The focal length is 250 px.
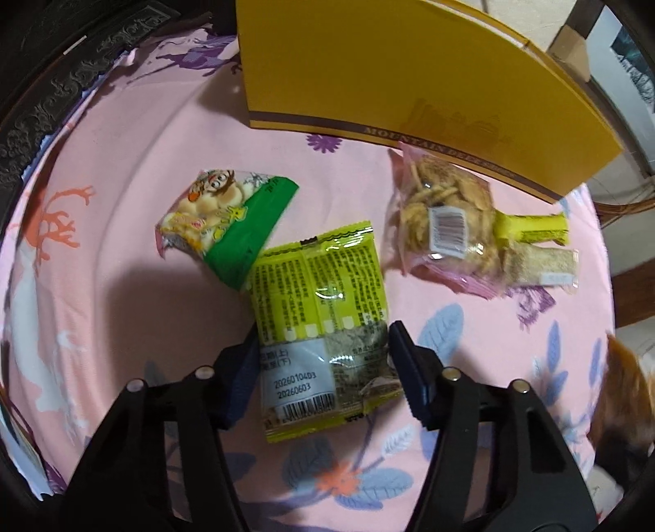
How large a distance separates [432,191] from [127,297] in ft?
0.655

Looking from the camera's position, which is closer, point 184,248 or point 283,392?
point 283,392

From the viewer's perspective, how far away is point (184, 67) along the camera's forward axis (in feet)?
0.677

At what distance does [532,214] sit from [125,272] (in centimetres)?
33.9

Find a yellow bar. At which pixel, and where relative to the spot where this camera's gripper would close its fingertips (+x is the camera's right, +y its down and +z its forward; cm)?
(532, 228), offset (16.3, -5.9, 1.8)

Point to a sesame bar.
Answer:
[544, 266]

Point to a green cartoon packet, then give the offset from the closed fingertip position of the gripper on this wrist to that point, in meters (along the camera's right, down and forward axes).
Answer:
(221,228), offset (-0.053, -0.050, -0.012)

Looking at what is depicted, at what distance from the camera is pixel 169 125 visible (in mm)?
166

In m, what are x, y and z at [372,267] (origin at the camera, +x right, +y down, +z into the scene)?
(0.023, 0.004, 0.128)

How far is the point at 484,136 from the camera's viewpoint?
0.145m

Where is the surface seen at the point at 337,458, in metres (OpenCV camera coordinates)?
(0.006, 0.108, 0.106)

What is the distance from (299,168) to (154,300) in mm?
127

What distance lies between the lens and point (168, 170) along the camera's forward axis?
0.152 metres

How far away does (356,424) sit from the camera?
114 mm

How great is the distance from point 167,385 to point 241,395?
0.028 metres

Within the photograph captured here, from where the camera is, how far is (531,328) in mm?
143

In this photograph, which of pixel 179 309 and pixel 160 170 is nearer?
pixel 179 309

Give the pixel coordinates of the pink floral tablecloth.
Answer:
[102, 286]

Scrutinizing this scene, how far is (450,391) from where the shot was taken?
0.067m

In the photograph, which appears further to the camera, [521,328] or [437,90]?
[521,328]

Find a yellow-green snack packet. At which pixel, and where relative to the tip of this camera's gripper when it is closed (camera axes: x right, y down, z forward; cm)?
(323, 323), offset (-0.2, -0.6, -1.9)

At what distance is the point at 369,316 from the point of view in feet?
0.382
